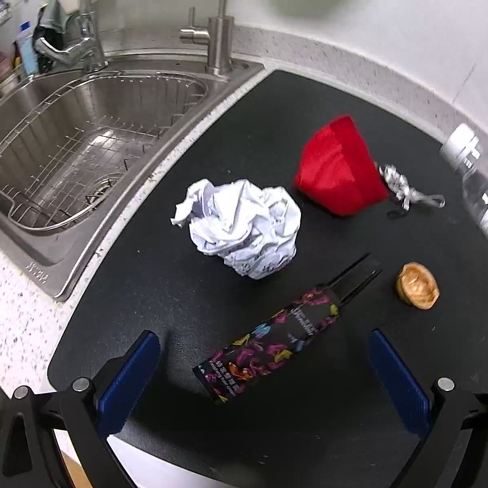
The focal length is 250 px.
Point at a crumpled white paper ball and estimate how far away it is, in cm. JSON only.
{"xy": [241, 226], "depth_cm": 11.6}
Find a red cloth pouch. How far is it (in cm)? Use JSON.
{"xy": [337, 173], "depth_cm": 14.7}
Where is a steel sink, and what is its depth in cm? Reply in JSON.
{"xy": [71, 134], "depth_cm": 32.2}
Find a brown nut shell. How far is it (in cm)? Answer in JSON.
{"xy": [417, 285], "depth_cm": 15.1}
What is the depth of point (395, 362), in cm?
8.1
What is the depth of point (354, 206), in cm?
15.9
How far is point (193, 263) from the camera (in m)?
0.149
